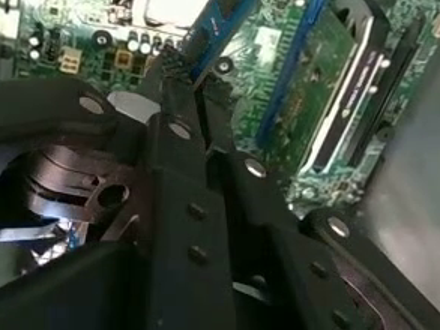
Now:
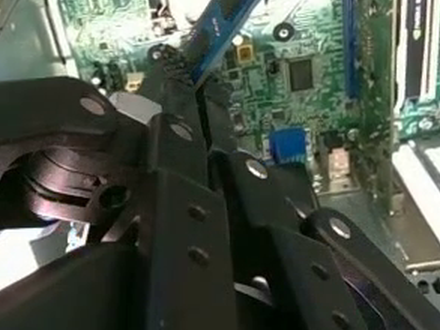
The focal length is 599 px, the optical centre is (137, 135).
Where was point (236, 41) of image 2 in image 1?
hidden
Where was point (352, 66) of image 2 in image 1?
[271, 119]
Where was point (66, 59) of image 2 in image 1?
[11, 8]
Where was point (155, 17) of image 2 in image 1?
[115, 3]
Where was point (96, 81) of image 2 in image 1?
[34, 42]
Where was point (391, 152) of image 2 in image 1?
hidden
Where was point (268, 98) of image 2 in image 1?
hidden
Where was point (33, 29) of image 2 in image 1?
out of view
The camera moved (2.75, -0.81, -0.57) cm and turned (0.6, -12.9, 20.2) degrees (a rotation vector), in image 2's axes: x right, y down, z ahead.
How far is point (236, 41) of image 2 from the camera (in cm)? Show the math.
In image 1: hidden, so can't triangulate
Depth by eye ~ 34.0 cm
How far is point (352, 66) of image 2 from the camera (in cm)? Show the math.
In image 1: (271, 119)
Lens distortion: small
Without the rotation = (271, 119) rotated by (-0.6, 12.9, -20.2) degrees = (405, 51)
Disparity in x = 405 - 352 = 53 px
Pixels from centre = 405 - 137 = 268 px
Depth = (focal length * move right - pixels from centre * move ahead) / disparity = (599 * 2.75 - 268 * (-0.57)) / 53 = (1647.25 - (-152.76)) / 53 = 1800.01 / 53 = 34.0 cm
